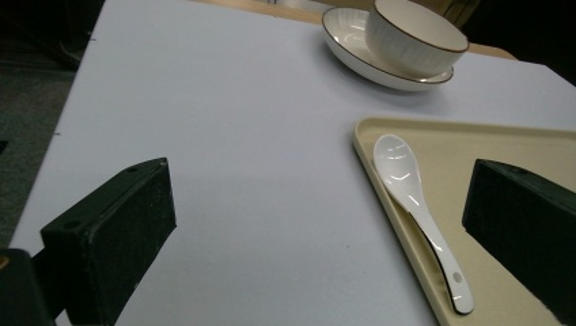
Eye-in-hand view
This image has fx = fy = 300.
The z-distance from the camera to the surface at (366, 30) is 33.9 cm.
The z-distance from the camera to the surface at (273, 55) is 33.5 cm.
Comparing the surface at (235, 16) with the surface at (69, 16), the object at greater depth is the surface at (69, 16).
Between the surface at (12, 113) and the surface at (328, 137), the lens is nearest to the surface at (328, 137).
